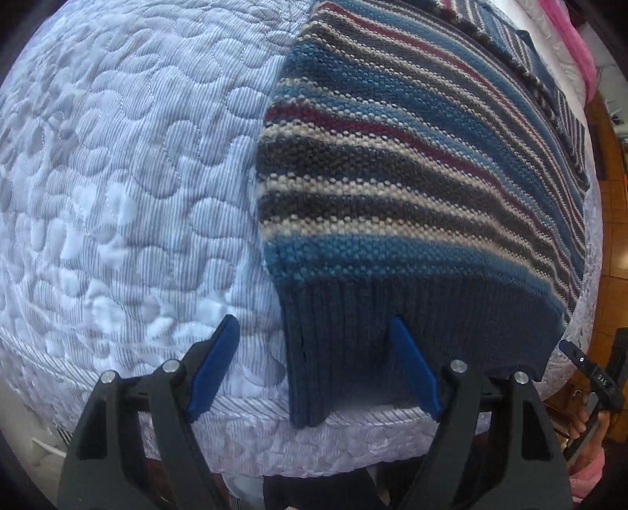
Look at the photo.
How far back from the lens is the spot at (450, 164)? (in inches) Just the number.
6.0
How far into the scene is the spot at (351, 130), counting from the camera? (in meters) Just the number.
0.131
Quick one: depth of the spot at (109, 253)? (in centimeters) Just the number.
11.7
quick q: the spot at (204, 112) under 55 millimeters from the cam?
no
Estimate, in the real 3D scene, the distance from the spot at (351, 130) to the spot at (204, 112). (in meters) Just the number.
0.094
